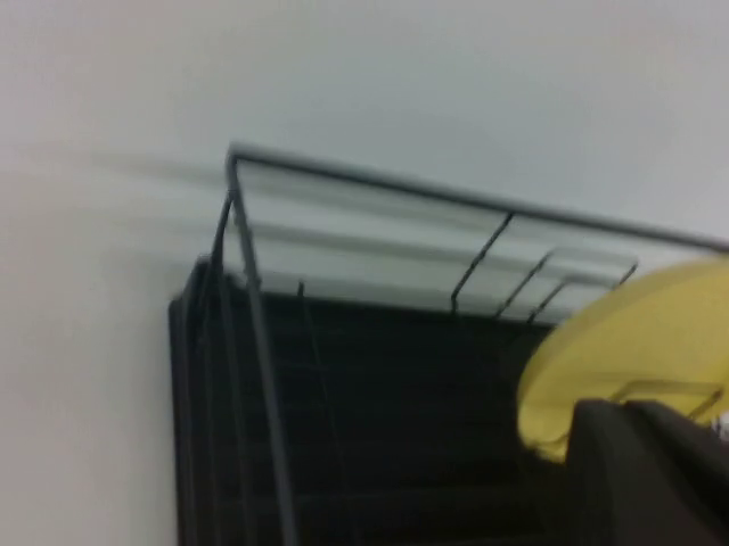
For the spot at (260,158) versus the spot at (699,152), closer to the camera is the spot at (260,158).
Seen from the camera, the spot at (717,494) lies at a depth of 8.5 cm.
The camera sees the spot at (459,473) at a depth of 42.5 cm.
